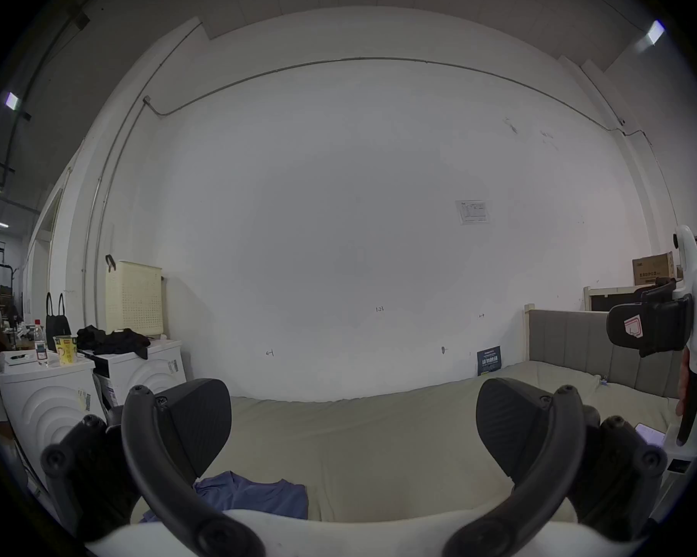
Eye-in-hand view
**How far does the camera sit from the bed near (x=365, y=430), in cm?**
The bed near (x=365, y=430) sits 71.8 centimeters from the camera.

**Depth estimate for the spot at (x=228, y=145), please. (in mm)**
The depth of the spot at (x=228, y=145) is 1293 millimeters.

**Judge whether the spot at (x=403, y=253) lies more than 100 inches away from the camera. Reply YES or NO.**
NO

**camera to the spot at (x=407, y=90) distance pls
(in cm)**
The spot at (x=407, y=90) lies at roughly 128.9 centimeters from the camera.

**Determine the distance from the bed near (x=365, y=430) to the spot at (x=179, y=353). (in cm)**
As the crow flies, the bed near (x=365, y=430) to the spot at (x=179, y=353) is 116.8 centimeters.

